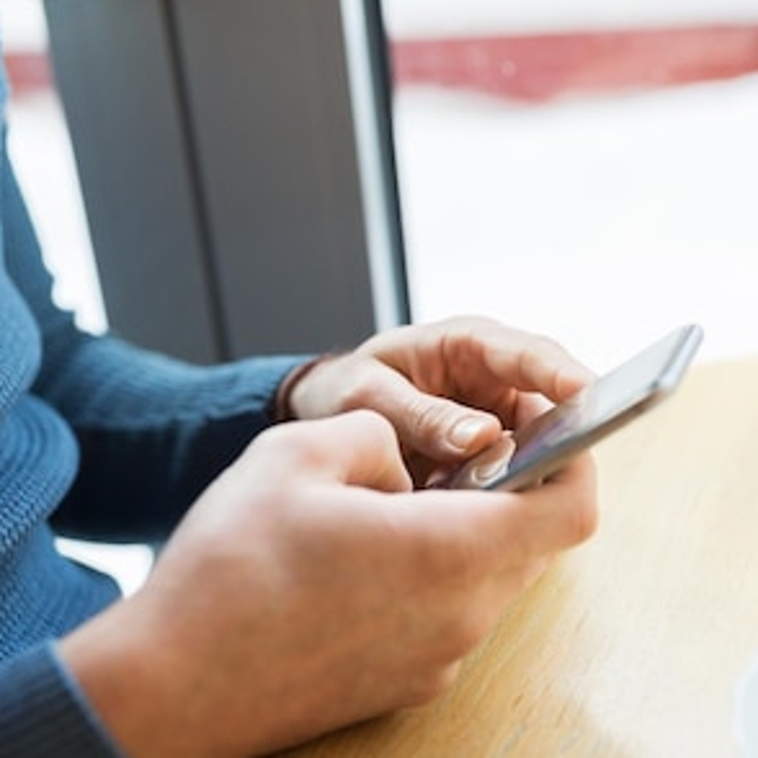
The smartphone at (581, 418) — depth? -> roughly 24.3 inches
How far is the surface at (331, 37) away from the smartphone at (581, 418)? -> roughly 20.0 inches
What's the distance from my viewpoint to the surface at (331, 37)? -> roughly 41.3 inches
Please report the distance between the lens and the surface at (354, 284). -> roughly 44.5 inches
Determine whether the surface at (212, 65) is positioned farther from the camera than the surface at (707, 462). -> yes
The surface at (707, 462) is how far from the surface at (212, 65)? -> roughly 17.1 inches
